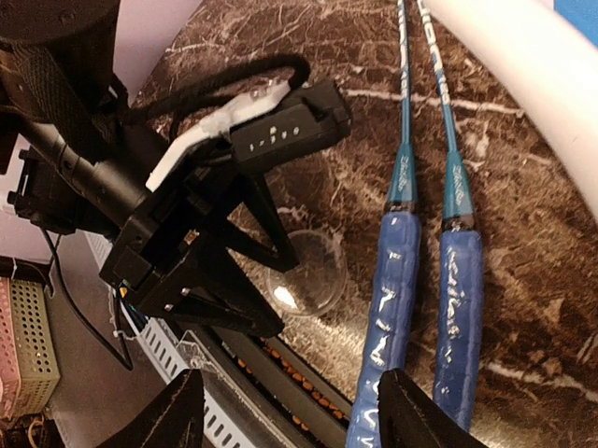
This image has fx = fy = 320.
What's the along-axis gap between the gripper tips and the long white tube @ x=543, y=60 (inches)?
Approximately 3.3 in
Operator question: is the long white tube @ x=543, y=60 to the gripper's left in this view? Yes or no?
No
